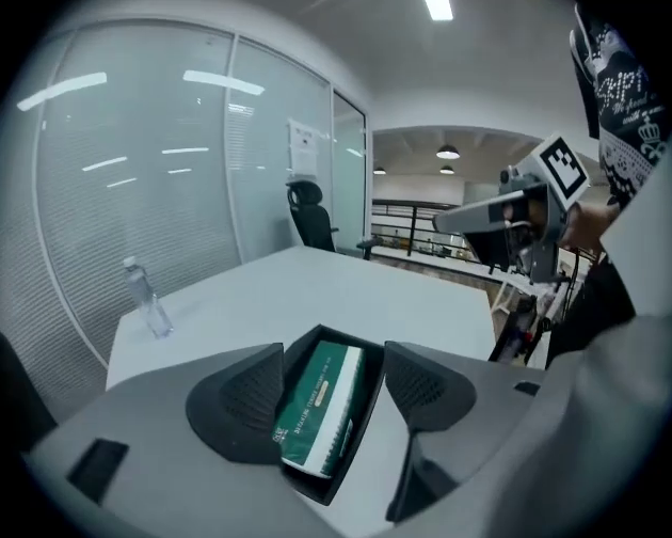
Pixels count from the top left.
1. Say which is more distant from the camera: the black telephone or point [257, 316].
Can't see any black telephone
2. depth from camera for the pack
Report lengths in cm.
~14.5 centimetres
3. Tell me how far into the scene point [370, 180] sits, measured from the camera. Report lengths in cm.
~224.6 centimetres
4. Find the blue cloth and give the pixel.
Can't see any blue cloth
